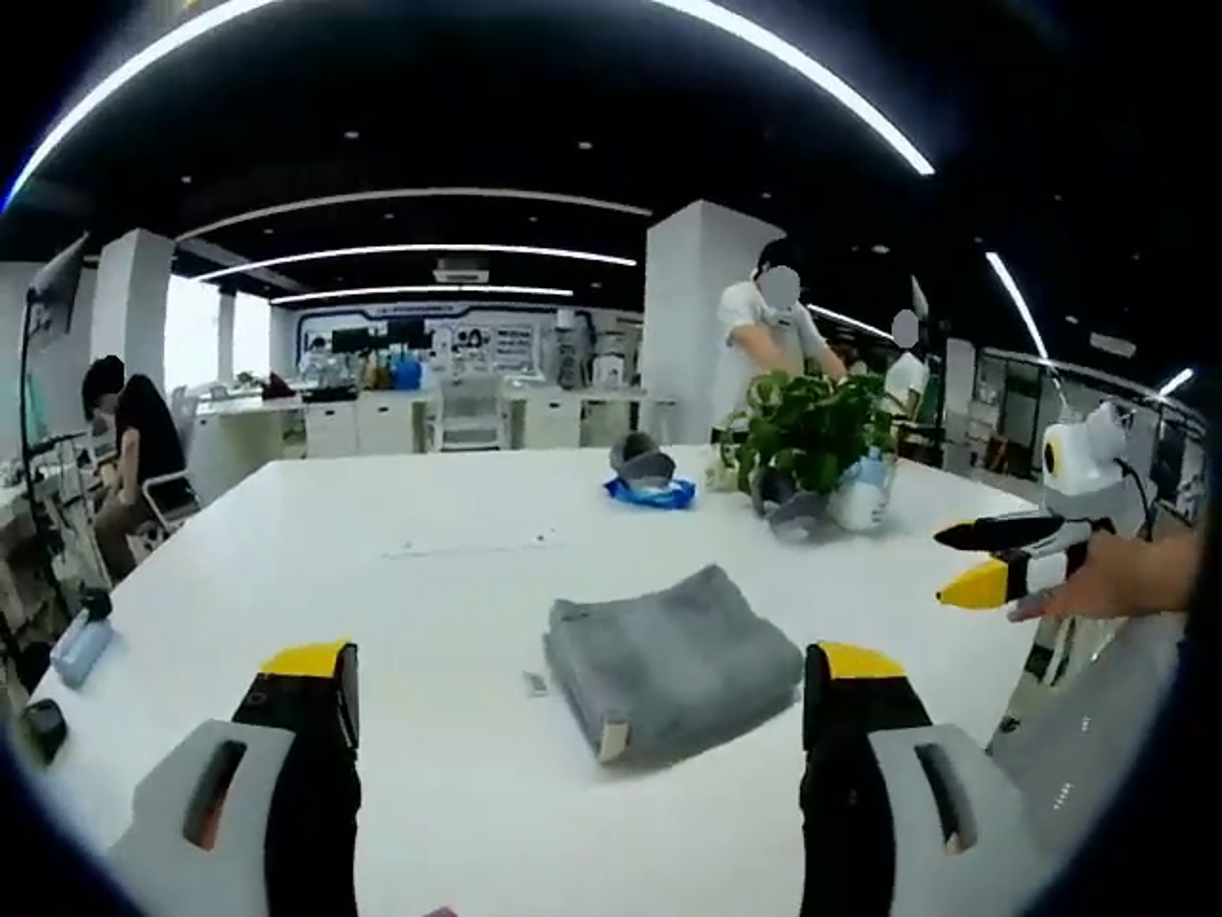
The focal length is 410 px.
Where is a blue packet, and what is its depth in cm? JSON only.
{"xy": [676, 495], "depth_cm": 75.6}
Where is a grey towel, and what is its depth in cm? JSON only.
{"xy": [669, 673], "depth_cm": 28.3}
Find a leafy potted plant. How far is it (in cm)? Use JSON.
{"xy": [812, 425], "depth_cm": 66.1}
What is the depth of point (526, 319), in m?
5.64
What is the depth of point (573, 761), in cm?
22.9
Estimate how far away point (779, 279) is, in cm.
150.9
